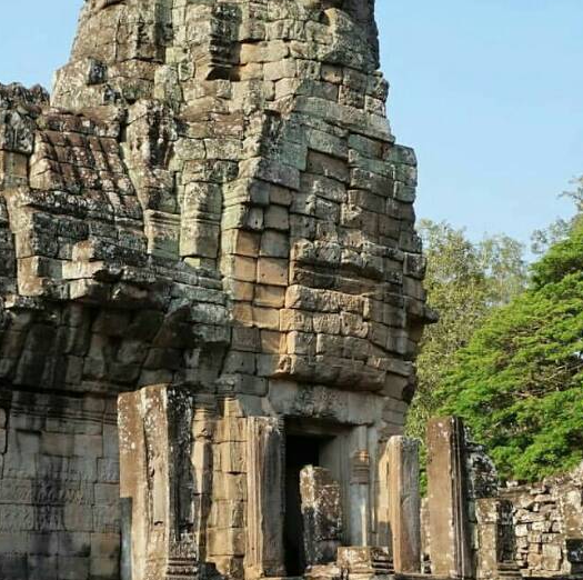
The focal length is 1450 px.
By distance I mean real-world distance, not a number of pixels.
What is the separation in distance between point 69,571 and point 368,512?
3745 millimetres

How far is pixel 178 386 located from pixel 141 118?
13.2 ft

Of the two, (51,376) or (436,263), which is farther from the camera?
(436,263)

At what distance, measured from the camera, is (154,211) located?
53.8 ft

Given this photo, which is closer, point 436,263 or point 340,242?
point 340,242

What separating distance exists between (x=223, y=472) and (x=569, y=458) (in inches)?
540

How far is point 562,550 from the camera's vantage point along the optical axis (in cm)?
2039

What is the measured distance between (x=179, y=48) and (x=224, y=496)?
5.70 metres

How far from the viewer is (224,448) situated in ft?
53.3

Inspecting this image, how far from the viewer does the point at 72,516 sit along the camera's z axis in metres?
15.8

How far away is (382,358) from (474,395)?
13.3 metres

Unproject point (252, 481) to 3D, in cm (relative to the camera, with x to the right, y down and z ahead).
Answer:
(-43, 213, 1605)

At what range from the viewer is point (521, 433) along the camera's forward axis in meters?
29.8

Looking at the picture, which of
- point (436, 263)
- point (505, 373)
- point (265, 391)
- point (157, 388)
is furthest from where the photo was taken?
point (436, 263)

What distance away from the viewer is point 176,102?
701 inches

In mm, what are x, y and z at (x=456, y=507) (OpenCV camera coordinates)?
(1972, 2589, 17313)

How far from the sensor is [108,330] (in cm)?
1576

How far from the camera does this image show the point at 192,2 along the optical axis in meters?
18.2

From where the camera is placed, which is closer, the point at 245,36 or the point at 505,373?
the point at 245,36

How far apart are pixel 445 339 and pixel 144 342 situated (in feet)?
71.8

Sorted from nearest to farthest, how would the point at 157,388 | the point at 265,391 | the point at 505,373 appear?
the point at 157,388
the point at 265,391
the point at 505,373

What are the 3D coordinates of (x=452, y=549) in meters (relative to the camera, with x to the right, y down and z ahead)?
(1.90, 3.07, 17.18)

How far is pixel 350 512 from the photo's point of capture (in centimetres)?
1729
